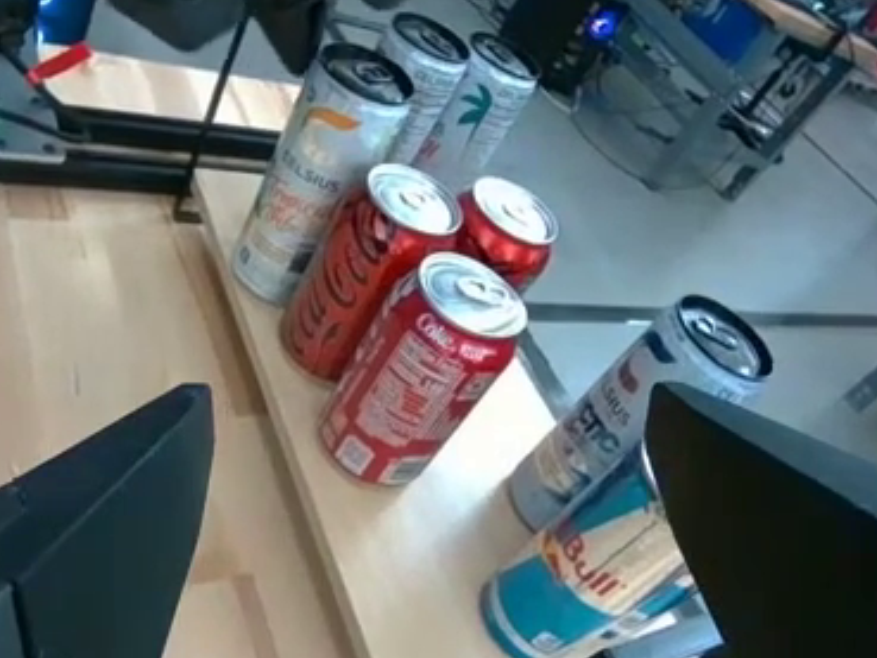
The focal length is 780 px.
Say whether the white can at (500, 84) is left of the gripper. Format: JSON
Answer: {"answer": false}
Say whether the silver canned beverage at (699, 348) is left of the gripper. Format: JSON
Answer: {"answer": false}
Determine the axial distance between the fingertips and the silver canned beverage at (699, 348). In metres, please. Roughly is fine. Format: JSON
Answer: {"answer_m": 0.23}
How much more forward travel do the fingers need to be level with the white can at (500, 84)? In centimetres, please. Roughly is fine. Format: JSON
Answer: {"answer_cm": 42}
